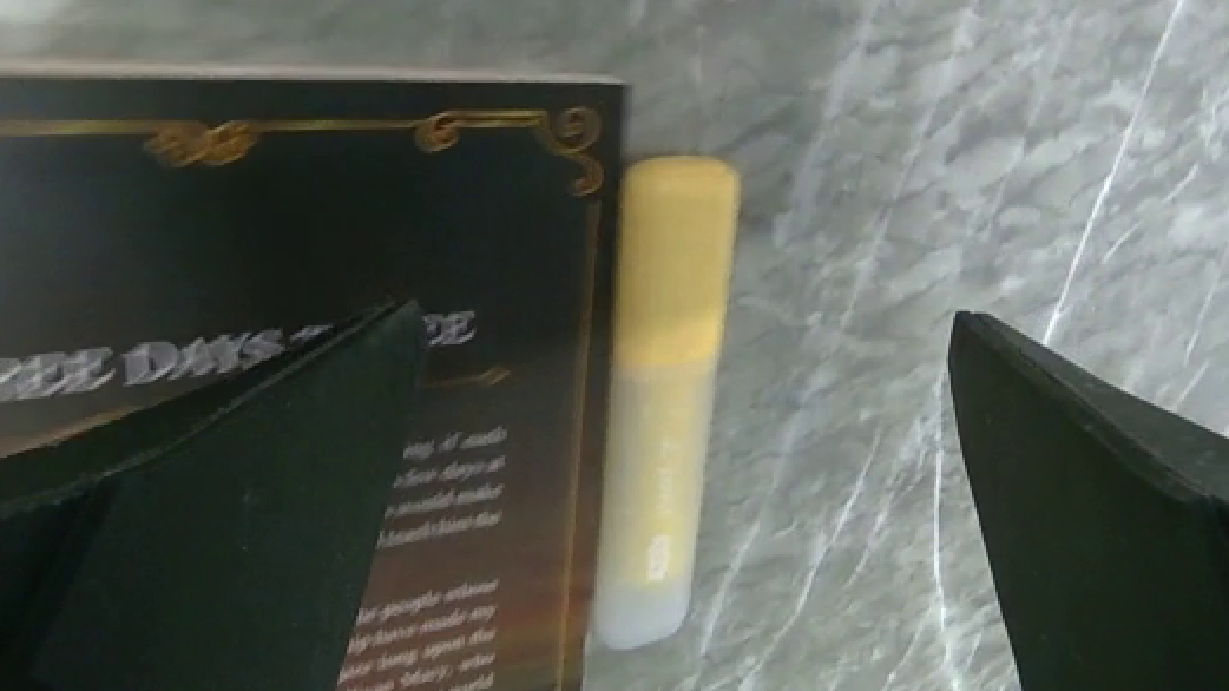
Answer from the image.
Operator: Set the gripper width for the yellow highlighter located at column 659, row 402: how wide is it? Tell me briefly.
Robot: That'd be about 2.3 centimetres.
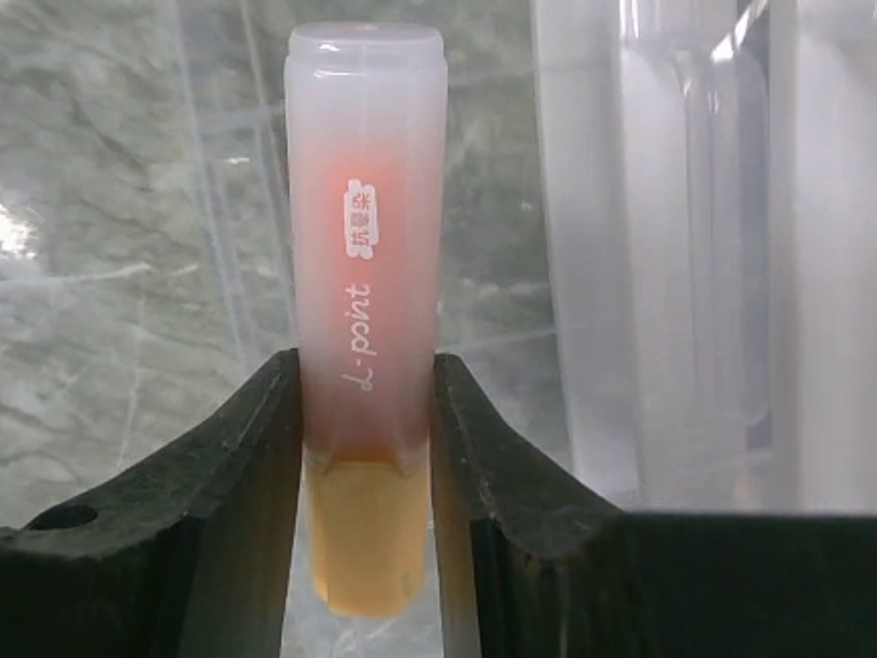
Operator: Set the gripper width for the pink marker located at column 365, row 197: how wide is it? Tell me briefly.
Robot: That'd be about 2.3 centimetres.
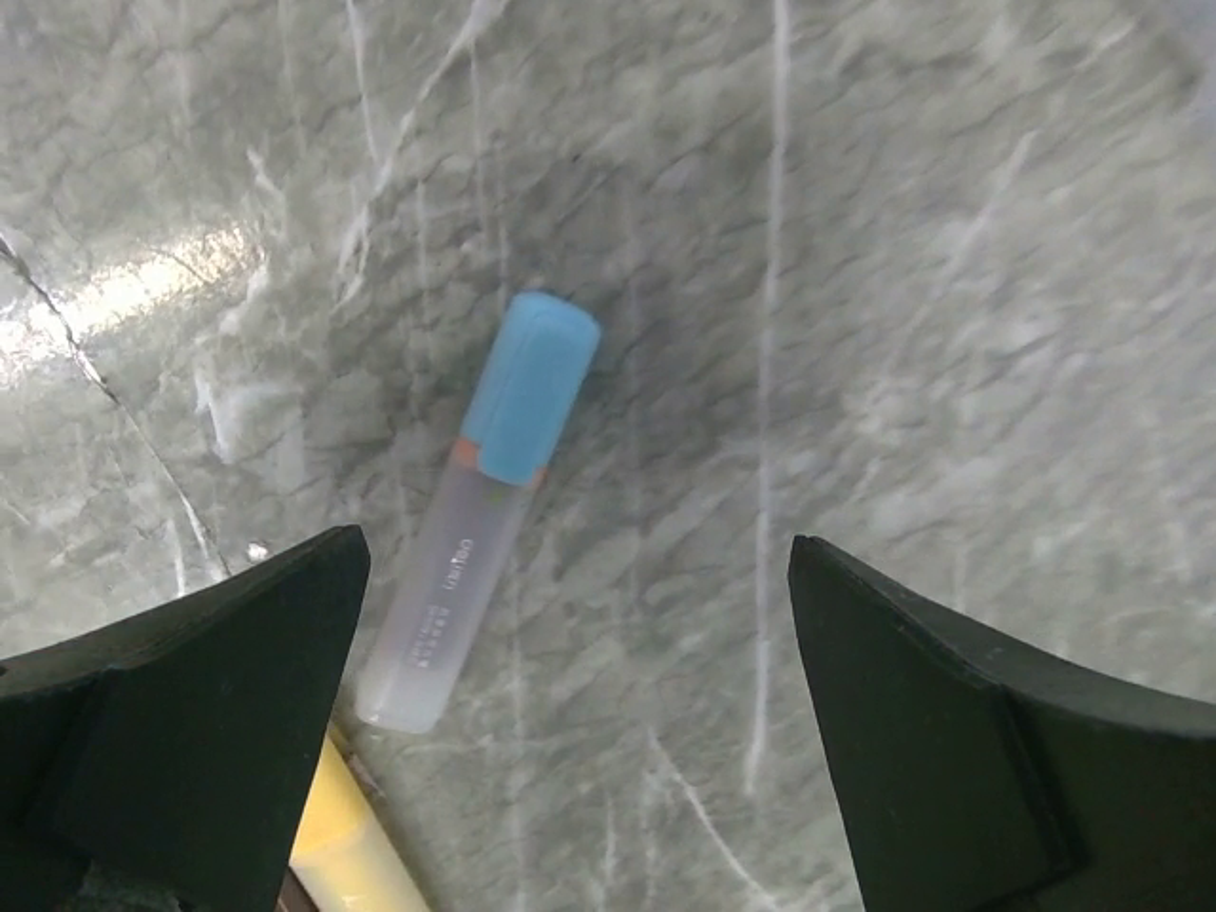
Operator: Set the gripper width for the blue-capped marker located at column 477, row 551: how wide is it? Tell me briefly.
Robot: That'd be about 2.2 centimetres.
